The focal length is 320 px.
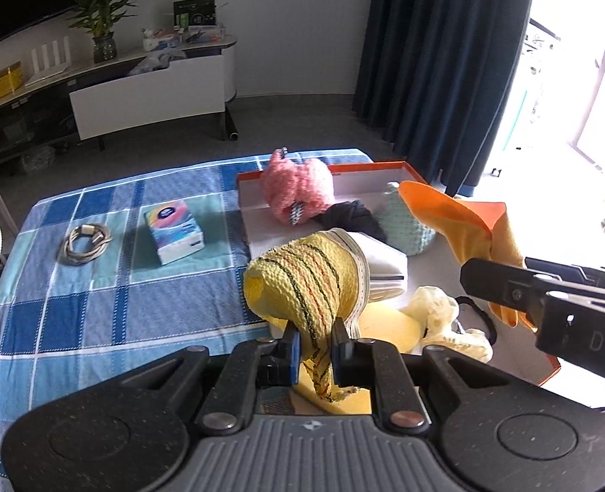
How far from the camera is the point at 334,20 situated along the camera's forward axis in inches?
51.71

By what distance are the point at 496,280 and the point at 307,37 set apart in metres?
1.640

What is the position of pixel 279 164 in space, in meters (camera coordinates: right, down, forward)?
(-0.024, -0.085, 0.326)

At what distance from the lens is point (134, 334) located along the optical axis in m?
0.256

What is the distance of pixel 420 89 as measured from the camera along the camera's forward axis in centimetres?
106.4

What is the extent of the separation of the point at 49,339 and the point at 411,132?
130.5cm

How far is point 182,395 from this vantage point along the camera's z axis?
0.229 ft

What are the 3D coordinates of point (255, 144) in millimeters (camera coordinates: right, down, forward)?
(-199, -427, 1290)

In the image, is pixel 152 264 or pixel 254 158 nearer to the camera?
pixel 152 264

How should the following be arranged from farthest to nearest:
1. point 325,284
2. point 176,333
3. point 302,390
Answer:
point 176,333, point 302,390, point 325,284

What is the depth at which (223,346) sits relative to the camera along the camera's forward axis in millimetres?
258

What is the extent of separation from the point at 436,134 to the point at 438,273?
0.900 m

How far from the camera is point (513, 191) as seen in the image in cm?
125.2

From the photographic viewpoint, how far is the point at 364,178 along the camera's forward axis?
0.405 m

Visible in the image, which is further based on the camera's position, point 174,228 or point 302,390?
point 174,228

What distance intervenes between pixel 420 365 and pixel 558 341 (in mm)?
44

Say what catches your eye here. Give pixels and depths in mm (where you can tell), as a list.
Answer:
- yellow striped woven cloth (303,281): 137 mm
- blue checked tablecloth (103,303): 275 mm
- tissue pack (172,230): 319 mm
- coiled cable (85,240)
- white folded cloth (384,260): 259 mm

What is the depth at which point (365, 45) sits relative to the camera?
1.346 m
